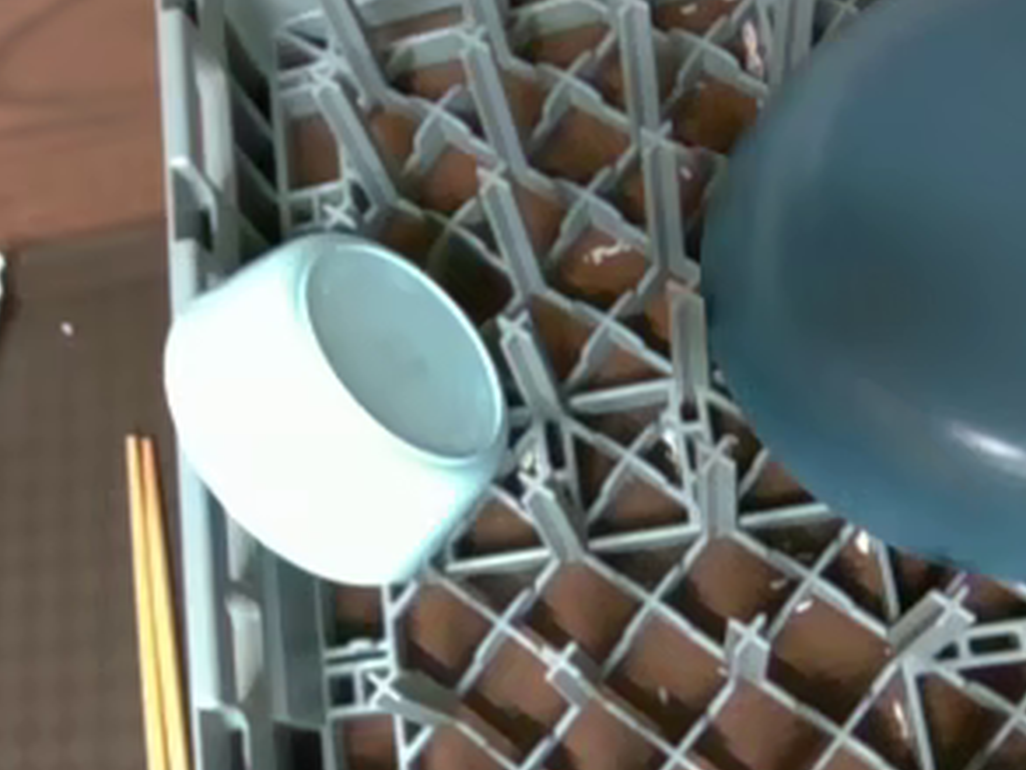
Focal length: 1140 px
Is the white bowl at pixel (330, 379) too broad to fit between fingers with a 20 cm opening?
[A] No [B] Yes
A

As seen in the frame, should the grey rack at pixel (572, 64) be carried up or down to reach the white bowl at pixel (330, 379)?
[A] down [B] up
A

which way does the grey rack at pixel (572, 64) need to move to get to the white bowl at pixel (330, 379)? left or right?
[A] left [B] right
A

